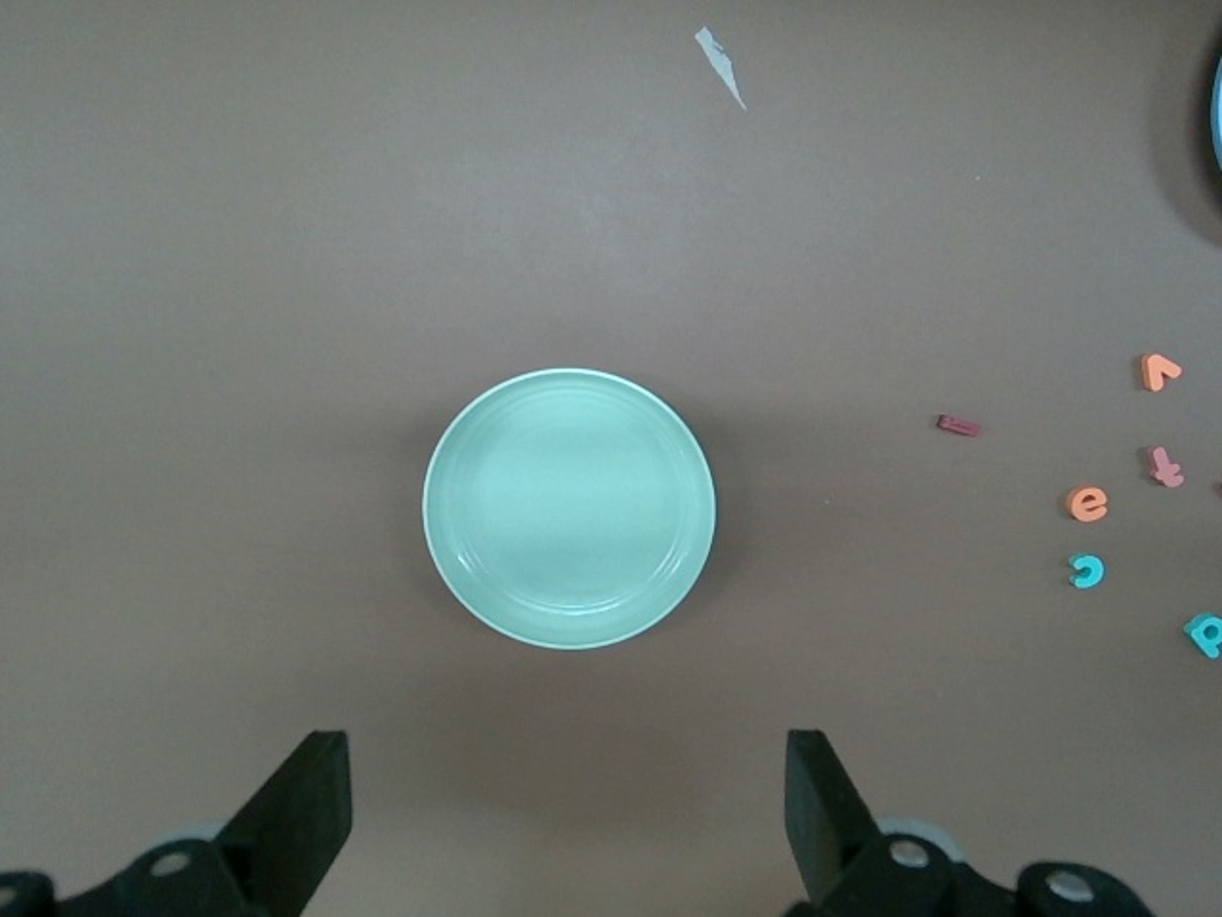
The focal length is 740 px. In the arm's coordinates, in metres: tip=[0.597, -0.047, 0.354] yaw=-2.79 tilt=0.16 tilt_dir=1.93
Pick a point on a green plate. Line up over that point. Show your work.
Green plate: at (569, 505)
Spot straight below the gripper: (601, 429)
Gap right in the image ~ -0.023 m
Gap up in the image ~ -0.053 m
Image right, in the arm's axes = (cos(yaw), sin(yaw)) = (cos(-2.79), sin(-2.79)) = (-0.939, -0.344)
Image up, in the arm's axes = (-sin(yaw), cos(yaw)) = (0.344, -0.939)
Move = gap right * image right + gap up * image up = -0.023 * (-0.939, -0.344) + (-0.053) * (0.344, -0.939) = (0.003, 0.058) m
Goal = tip + move = (0.597, -0.047) + (0.003, 0.058) = (0.600, 0.011) m
Distance to move = sqrt(0.003**2 + 0.058**2) = 0.058 m
Lined up already (within 0.02 m)? 0.058 >= 0.02, so no
